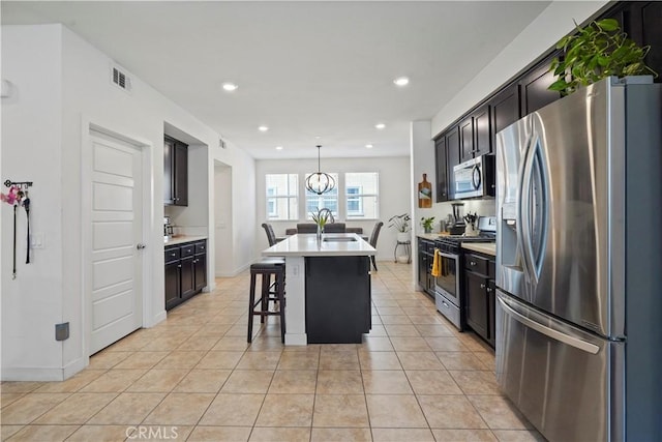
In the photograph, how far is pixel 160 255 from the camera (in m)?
3.85

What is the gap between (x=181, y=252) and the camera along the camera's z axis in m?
4.49

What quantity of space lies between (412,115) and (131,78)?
12.0 ft

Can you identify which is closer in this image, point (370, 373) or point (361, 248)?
point (370, 373)

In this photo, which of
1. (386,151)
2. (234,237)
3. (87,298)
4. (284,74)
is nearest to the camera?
(87,298)

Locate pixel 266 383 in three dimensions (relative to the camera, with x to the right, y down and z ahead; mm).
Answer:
(-471, 1183, 2400)

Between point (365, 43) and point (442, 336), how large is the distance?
2832 millimetres

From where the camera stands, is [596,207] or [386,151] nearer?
[596,207]

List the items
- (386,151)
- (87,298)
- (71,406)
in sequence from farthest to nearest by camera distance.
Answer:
(386,151) > (87,298) > (71,406)

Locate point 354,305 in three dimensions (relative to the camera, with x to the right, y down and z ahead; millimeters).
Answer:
(220, 802, 3115)

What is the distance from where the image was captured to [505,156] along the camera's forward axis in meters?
2.05

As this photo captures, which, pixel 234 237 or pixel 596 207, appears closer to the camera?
pixel 596 207

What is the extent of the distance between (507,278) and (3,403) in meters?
3.35

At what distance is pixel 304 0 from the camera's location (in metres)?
2.25

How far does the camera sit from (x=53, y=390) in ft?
7.68

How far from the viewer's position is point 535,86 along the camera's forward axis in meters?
2.63

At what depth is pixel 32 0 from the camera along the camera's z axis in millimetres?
2227

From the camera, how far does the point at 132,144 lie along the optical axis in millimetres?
3484

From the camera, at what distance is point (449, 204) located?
5172 millimetres

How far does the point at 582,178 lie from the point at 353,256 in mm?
1952

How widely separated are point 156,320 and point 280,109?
309cm

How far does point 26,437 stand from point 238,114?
13.2ft

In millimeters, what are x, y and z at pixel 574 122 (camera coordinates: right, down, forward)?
(1065, -429, 1440)
